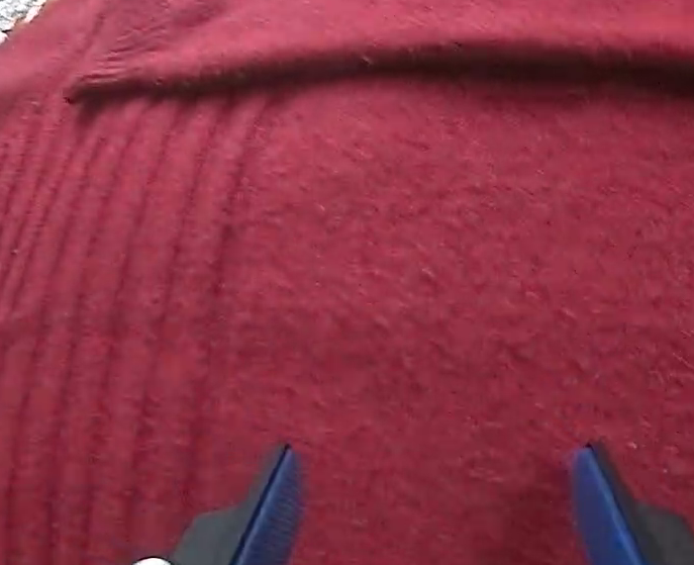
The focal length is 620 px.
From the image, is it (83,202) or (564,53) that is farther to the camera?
(83,202)

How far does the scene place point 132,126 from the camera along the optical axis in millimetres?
244

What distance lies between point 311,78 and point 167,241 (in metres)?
0.07

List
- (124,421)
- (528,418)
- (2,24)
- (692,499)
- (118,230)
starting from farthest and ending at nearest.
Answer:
(2,24) → (118,230) → (124,421) → (528,418) → (692,499)

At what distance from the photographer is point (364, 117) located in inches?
7.04

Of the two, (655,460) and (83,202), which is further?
(83,202)

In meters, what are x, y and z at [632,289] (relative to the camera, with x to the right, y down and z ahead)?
(0.063, 0.001, 0.127)

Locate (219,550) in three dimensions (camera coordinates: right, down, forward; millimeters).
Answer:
(-21, 40, 87)

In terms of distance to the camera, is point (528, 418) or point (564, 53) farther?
point (564, 53)

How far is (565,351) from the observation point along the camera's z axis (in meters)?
0.13

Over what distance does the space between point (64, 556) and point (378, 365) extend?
0.455 ft

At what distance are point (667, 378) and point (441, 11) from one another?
0.423ft

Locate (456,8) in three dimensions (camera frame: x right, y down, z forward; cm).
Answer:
(3.2, -8.5, 17.8)

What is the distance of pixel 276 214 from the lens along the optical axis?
0.18 meters

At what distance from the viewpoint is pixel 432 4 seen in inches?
7.22

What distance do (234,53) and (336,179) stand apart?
0.09 meters

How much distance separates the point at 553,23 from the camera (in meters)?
0.16

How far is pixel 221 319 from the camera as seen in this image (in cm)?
18.1

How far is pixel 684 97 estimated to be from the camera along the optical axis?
5.26 inches

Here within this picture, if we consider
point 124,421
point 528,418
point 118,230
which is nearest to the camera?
point 528,418

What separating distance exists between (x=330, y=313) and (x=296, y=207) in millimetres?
36

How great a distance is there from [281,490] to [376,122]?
0.11 metres

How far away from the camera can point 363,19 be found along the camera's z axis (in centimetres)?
19.6
